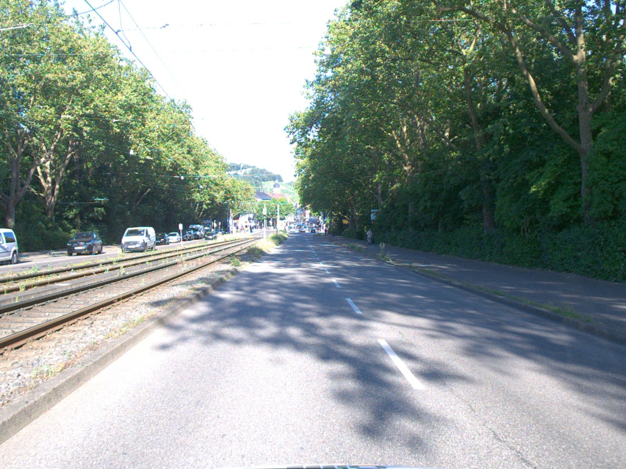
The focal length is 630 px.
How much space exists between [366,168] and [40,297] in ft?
217

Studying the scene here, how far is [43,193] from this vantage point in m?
60.9

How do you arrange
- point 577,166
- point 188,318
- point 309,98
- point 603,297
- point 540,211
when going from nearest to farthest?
point 188,318 → point 603,297 → point 577,166 → point 540,211 → point 309,98

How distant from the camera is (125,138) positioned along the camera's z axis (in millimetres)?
56015

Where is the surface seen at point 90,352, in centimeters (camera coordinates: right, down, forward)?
(-260, 132, 736)

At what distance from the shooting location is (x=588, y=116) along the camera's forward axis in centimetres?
2074

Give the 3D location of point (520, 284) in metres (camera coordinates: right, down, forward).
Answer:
(5.84, 1.34, 17.93)

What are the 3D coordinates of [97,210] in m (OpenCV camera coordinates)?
(-22.23, -2.40, 64.84)

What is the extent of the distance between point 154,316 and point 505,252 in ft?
69.4

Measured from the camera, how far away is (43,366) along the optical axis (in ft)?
22.2

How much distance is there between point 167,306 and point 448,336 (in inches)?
211

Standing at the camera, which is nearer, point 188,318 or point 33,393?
point 33,393

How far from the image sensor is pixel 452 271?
2499cm

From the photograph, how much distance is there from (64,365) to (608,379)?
5.93 meters

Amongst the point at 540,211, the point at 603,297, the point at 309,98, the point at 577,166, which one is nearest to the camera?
the point at 603,297

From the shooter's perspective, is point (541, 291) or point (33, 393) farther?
point (541, 291)

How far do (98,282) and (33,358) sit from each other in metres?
11.3

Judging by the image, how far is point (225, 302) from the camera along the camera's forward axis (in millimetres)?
14052

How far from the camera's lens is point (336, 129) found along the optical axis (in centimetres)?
5252

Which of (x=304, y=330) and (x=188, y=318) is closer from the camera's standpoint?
(x=304, y=330)

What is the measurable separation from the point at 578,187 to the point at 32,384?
19717 millimetres

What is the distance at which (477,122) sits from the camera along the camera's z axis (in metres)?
31.0

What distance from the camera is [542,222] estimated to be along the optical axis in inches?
915
